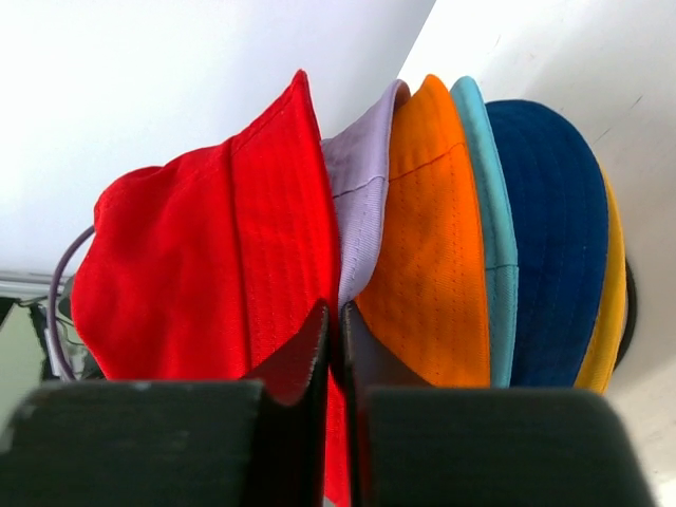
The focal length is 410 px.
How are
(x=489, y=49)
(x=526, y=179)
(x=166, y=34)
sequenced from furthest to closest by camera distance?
(x=166, y=34)
(x=489, y=49)
(x=526, y=179)

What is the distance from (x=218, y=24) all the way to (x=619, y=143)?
465 millimetres

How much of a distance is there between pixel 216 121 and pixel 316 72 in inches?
6.33

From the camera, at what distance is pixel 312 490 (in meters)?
0.069

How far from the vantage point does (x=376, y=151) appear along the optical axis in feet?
0.498

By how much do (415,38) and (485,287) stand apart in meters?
0.534

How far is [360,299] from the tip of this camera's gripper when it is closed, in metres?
0.008

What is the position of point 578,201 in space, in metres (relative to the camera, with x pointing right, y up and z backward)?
(0.096, 0.022, -0.167)

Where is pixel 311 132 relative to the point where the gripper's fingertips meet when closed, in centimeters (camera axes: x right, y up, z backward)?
(-1.2, 6.7, -1.7)

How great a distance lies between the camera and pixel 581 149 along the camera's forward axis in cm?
17.3

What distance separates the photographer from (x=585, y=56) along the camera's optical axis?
0.311 m

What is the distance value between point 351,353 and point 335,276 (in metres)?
0.049

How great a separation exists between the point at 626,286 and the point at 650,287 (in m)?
0.013

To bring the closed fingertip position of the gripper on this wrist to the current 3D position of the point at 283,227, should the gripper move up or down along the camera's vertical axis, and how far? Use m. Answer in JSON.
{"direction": "up", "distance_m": 0.028}

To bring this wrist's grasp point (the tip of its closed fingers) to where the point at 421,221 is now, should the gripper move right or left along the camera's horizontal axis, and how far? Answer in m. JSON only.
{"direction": "right", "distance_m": 0.030}

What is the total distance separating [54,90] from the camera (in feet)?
1.696

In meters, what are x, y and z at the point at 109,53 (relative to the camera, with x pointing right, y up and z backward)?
(-0.288, 0.250, -0.503)

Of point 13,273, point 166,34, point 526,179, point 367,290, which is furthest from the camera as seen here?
point 13,273

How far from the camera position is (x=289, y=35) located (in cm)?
53.8

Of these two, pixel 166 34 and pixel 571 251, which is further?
pixel 166 34

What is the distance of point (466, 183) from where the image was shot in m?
0.146

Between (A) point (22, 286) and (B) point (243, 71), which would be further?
(A) point (22, 286)

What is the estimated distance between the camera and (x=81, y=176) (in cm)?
60.5

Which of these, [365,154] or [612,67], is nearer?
[365,154]

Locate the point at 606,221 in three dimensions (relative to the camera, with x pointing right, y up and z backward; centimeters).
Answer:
(10.6, 1.4, -16.4)

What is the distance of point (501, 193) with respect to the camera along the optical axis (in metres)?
0.145

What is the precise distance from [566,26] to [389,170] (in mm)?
279
